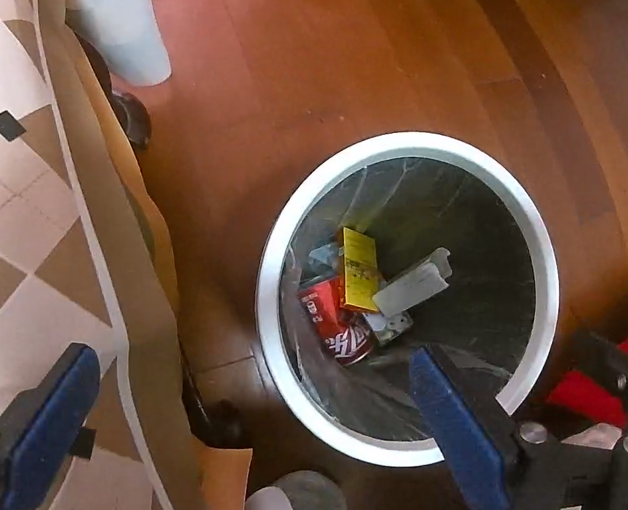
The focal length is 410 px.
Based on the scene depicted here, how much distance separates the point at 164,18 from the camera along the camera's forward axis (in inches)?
20.96

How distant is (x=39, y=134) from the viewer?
0.411 ft

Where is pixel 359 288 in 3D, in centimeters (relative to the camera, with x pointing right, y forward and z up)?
(5.2, 46.3, -3.8)

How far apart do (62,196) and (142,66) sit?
408 mm

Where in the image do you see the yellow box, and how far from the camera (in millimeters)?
(359, 269), 473 millimeters

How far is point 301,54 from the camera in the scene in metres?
0.558

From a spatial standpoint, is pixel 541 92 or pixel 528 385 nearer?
pixel 528 385

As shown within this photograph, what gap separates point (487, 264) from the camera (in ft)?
1.189

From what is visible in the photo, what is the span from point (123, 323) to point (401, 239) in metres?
0.363

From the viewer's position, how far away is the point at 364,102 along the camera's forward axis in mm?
564

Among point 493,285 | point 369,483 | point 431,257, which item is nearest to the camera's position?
point 493,285

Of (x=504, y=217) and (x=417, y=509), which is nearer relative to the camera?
(x=504, y=217)

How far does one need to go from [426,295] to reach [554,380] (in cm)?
36.8

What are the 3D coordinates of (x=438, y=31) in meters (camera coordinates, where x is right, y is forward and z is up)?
(0.225, 0.602, 0.372)

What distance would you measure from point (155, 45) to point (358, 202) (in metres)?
0.333

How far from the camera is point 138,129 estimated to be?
0.492 meters

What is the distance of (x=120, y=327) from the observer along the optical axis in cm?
14.4

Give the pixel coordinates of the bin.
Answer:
(542, 272)

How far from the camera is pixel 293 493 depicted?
45.5cm
